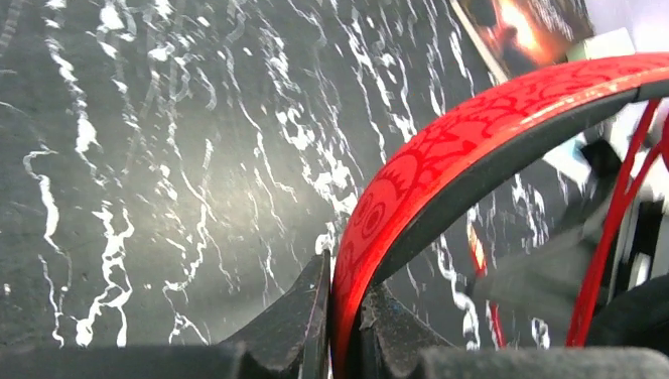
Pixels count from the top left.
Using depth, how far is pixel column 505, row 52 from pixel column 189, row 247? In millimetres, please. 465
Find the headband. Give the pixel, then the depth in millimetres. column 456, row 138, 97 millimeters
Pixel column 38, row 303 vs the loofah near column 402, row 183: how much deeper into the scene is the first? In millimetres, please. No loofah in this image
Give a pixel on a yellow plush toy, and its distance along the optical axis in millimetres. Not in the image
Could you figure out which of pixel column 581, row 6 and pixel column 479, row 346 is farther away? pixel column 581, row 6
